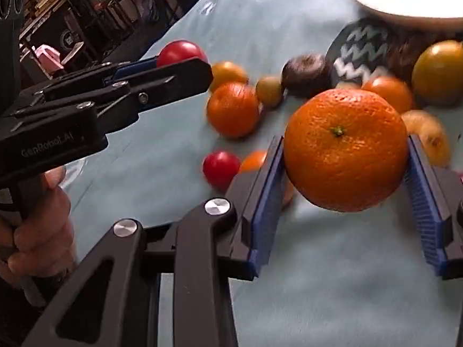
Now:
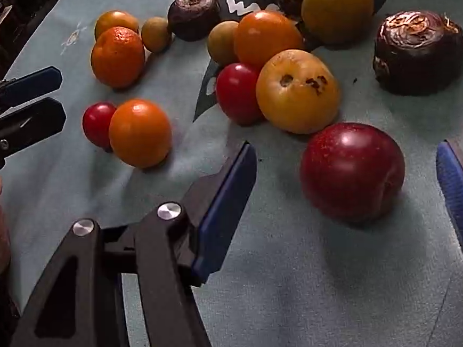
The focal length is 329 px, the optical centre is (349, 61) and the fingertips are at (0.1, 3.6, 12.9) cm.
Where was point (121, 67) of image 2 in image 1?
[238, 120]
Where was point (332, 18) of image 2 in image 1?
[442, 84]
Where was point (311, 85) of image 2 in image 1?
[432, 142]
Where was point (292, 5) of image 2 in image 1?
[402, 71]
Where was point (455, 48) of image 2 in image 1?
out of view
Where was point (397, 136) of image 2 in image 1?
out of view
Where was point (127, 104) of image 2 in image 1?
[257, 155]
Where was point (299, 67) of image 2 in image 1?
[421, 127]
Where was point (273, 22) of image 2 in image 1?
[390, 87]
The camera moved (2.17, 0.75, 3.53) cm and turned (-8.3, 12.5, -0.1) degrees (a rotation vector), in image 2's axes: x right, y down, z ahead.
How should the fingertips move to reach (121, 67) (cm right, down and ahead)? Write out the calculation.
Same point in image 1: (238, 120)
Lens distortion: too large to triangulate
Depth by eye ≈ 19.2 cm
Right of the camera ≈ -16.1 cm
Down from the camera ≈ 0.5 cm
From the fingertips = (right, down, depth) - fingertips = (-16.1, 0.5, 19.2) - (0.1, 3.6, 12.9) = (-16.2, -3.1, 6.3) cm
If I closed now, would that point be between the fingertips? no
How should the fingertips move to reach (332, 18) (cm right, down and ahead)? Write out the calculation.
Same point in image 1: (442, 84)
Lens distortion: too large to triangulate
Depth by eye ≈ 17.5 cm
Right of the camera = (x - centre x) * depth / focal length = (332 - 349) * 17.5 / 329 = -0.9 cm
Down from the camera = (y - centre y) * depth / focal length = (18 - 61) * 17.5 / 329 = -2.3 cm
From the fingertips = (right, down, depth) - fingertips = (-0.9, -2.3, 17.5) - (0.1, 3.6, 12.9) = (-1.0, -5.9, 4.6) cm
If I closed now, would that point be between the fingertips? no
